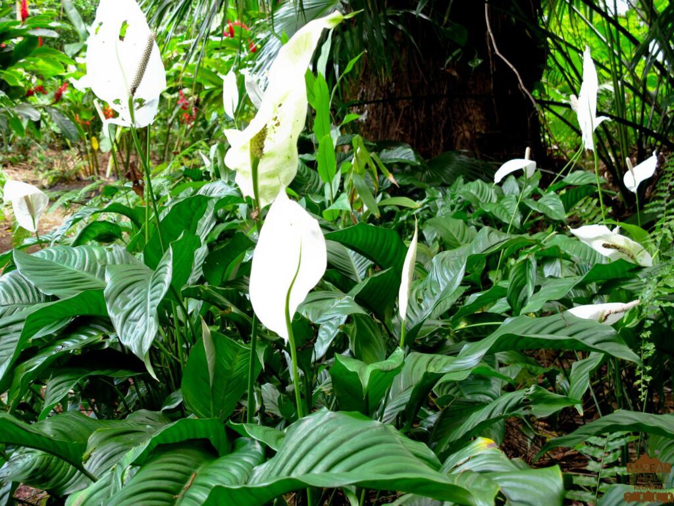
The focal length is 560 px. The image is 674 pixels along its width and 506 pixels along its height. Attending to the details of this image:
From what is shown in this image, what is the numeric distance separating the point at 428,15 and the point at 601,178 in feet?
3.13

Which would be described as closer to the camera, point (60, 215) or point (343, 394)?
point (343, 394)

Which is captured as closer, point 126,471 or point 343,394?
point 126,471

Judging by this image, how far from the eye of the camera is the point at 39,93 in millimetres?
4488

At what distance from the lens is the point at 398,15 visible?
87.1 inches

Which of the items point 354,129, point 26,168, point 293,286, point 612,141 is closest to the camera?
point 293,286

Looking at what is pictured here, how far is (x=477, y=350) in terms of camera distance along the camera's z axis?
0.64 meters

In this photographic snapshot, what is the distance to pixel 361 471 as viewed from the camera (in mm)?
397

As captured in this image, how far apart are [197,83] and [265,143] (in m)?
4.16

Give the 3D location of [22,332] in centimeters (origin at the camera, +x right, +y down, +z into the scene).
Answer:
(-40, 10, 72)

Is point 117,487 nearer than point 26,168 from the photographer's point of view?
Yes

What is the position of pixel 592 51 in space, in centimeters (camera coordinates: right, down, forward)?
(144, -113, 316)

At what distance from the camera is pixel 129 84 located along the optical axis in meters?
0.78

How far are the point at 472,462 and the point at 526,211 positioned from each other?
1.15 metres

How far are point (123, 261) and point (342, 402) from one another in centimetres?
48

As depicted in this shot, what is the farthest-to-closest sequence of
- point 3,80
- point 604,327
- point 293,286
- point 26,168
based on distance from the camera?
point 26,168, point 3,80, point 604,327, point 293,286

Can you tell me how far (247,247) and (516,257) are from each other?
0.70 m

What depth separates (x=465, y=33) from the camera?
2.10 m

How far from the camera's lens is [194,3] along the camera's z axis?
2338 mm

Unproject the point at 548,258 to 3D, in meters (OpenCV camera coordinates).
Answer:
(0.44, 0.01, 1.17)

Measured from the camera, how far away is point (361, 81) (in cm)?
255

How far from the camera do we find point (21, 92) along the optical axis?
3.67m

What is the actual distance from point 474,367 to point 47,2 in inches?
245
